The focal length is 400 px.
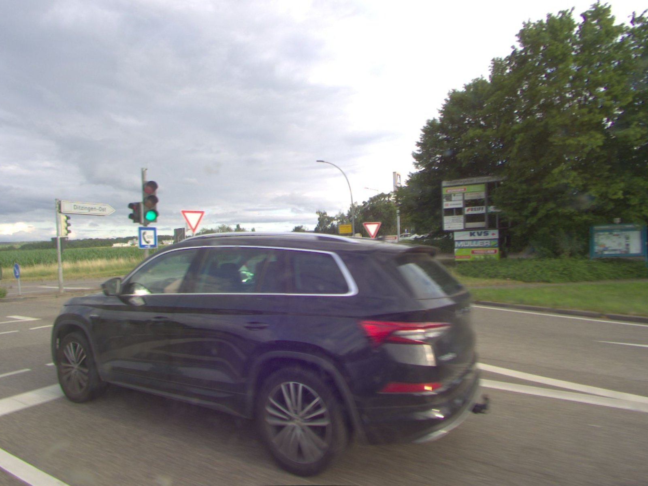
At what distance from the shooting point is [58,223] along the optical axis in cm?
1609

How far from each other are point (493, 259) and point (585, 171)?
6.33 metres

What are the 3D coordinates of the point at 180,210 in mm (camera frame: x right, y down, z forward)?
(-4536, -984, 12407)

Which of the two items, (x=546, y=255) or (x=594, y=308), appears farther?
(x=546, y=255)

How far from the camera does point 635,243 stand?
18800 millimetres

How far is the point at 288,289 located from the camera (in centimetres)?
282

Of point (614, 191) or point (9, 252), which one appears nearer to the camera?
point (614, 191)

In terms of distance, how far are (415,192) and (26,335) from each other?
867 inches

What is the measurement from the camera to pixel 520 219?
67.4ft

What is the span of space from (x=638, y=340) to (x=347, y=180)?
918 inches

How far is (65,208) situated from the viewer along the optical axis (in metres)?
16.3

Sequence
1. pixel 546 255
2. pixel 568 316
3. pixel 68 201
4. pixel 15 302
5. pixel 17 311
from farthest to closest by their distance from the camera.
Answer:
pixel 546 255 > pixel 68 201 > pixel 15 302 > pixel 17 311 > pixel 568 316

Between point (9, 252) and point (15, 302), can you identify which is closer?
point (15, 302)

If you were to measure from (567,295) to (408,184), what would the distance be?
1538 centimetres

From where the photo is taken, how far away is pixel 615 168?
20950 millimetres

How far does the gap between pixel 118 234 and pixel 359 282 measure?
10.3 metres

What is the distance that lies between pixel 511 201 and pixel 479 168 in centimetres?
630

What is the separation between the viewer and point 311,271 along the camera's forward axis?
9.94ft

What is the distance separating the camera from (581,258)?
1957 centimetres

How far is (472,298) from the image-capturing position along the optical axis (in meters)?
2.88

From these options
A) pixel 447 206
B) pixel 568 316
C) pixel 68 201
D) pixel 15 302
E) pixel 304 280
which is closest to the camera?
pixel 304 280

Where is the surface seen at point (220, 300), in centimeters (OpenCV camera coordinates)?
(-79, 42, 301)

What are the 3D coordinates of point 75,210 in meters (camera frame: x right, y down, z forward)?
(-10.67, -1.32, 16.65)
